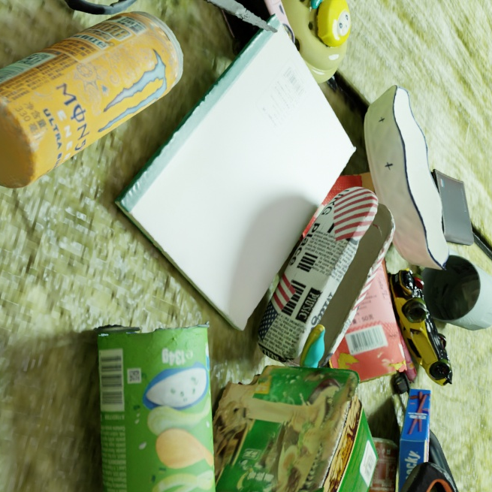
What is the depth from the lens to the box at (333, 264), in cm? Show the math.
Edge pixels: (370, 189), (281, 362)
True span across the view ≈ 16.2 cm
Span in pixels = sqrt((370 - 281)^2 + (362 - 189)^2) = 195 px
Focal length ≈ 690 px
Depth = focal length * true span / span in pixels = 690 * 16.2 / 195 = 57.3 cm
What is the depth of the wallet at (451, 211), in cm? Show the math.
Edge pixels: (447, 175), (460, 245)
True span across the view ≈ 9.9 cm
Span in pixels = sqrt((460 - 447)^2 + (245 - 175)^2) = 71 px
Depth = focal length * true span / span in pixels = 690 * 9.9 / 71 = 96.2 cm
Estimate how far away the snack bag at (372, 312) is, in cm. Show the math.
Edge pixels: (342, 175), (367, 380)
True span across the view ≈ 19.9 cm
Span in pixels = sqrt((367 - 342)^2 + (380 - 175)^2) = 207 px
Depth = focal length * true span / span in pixels = 690 * 19.9 / 207 = 66.3 cm
